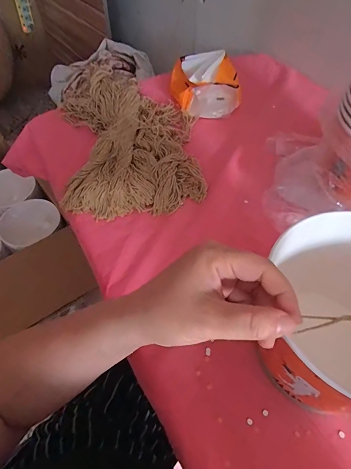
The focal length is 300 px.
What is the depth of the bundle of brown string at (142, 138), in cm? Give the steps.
Opposite edges: (112, 57), (112, 220)
True span ≈ 27.9 cm
Apparent span = 220 - 57 = 163 px
Depth = focal length · true span / apparent span = 300 · 27.9 / 163 = 51.3 cm
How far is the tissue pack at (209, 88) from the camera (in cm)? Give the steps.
Opposite edges: (169, 88), (240, 88)
True span ≈ 13.7 cm
Apparent span = 240 - 169 = 71 px
Depth = focal length · true span / apparent span = 300 · 13.7 / 71 = 57.9 cm
